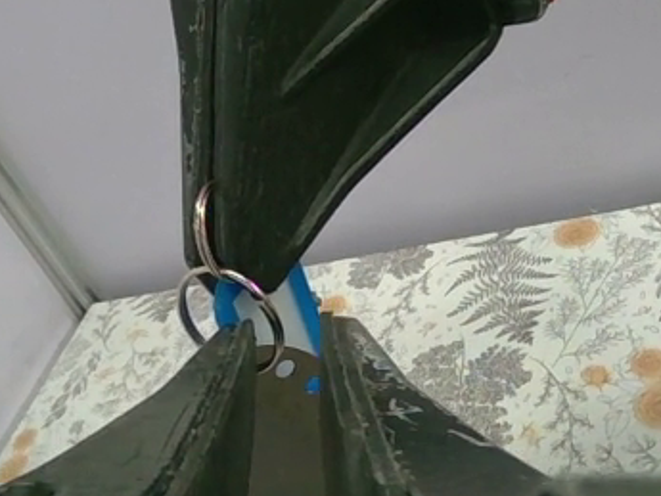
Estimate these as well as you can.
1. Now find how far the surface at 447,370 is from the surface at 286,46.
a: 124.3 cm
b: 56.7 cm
b
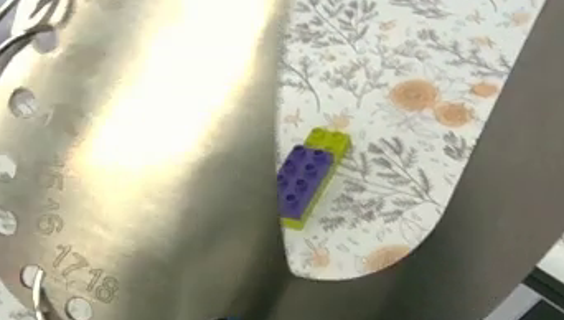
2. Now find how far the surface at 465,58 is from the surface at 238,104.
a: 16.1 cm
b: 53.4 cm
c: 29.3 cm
b
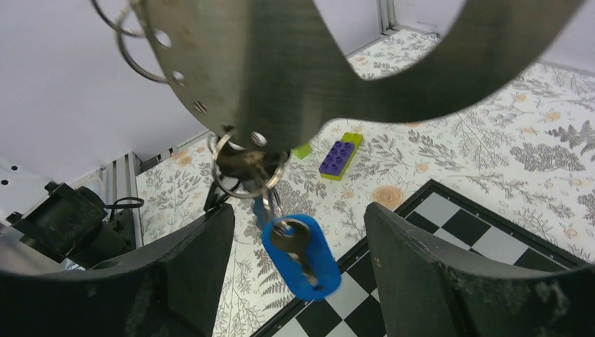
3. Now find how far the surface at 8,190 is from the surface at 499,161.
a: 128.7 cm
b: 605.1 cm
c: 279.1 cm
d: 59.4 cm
d
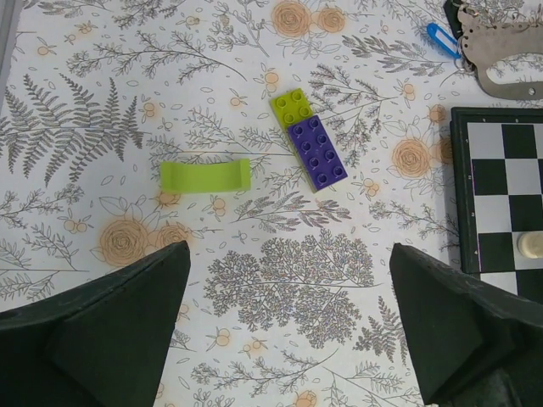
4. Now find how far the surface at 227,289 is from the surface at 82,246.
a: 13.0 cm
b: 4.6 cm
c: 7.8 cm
a
